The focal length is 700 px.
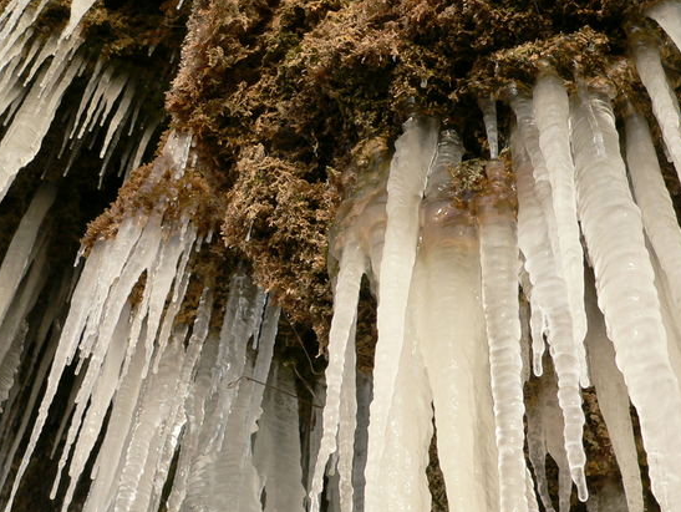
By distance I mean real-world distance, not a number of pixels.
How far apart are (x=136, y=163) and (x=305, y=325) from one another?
4.19 feet

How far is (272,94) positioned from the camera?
211cm

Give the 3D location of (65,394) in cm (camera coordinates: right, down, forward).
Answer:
(-156, 79, 407)

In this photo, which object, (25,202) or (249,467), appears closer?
(249,467)

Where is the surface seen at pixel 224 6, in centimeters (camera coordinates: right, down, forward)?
(-35, -76, 222)

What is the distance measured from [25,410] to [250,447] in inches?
77.2

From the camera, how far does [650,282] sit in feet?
4.00

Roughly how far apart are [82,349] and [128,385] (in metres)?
0.18

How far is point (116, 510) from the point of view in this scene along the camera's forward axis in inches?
77.4

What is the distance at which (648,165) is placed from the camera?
1.50 meters

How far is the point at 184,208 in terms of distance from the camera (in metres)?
2.30

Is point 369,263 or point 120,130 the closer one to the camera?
point 369,263

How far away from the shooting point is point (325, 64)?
6.11 feet

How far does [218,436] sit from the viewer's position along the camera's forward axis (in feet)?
6.90

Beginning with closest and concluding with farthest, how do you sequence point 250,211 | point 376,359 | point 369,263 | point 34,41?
point 376,359 → point 369,263 → point 250,211 → point 34,41

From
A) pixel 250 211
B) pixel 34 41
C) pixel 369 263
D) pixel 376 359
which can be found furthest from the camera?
pixel 34 41

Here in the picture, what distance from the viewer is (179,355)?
2279 millimetres

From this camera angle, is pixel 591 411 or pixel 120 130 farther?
pixel 120 130

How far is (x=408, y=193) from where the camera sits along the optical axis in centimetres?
159

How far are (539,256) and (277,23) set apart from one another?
1.24 meters

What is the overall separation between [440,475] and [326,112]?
1.11 m

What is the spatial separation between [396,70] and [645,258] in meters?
0.80

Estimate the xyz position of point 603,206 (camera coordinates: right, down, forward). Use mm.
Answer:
(513, -98, 1334)
